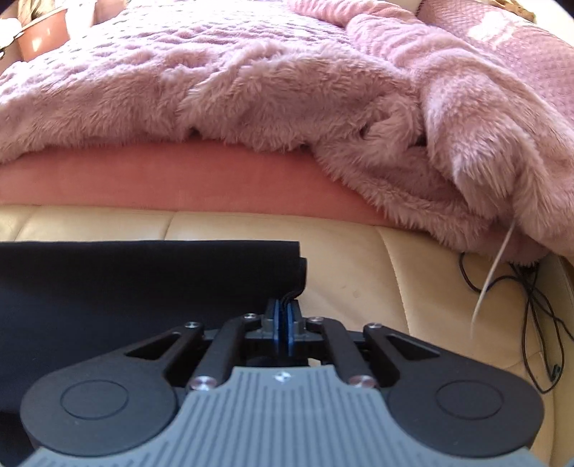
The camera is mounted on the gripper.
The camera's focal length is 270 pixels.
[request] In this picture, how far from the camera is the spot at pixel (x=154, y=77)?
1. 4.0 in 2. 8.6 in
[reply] 2. 8.6 in
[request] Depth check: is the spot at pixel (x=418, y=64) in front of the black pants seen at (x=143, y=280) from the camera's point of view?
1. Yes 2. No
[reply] 2. No
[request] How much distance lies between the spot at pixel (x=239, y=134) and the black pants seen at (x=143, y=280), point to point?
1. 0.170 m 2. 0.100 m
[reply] 1. 0.170 m
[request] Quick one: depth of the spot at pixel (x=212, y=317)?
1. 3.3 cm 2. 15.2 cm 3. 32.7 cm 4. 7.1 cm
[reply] 2. 15.2 cm
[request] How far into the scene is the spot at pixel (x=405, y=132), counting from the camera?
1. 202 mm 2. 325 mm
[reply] 1. 202 mm
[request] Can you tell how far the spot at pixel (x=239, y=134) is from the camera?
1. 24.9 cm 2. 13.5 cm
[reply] 1. 24.9 cm
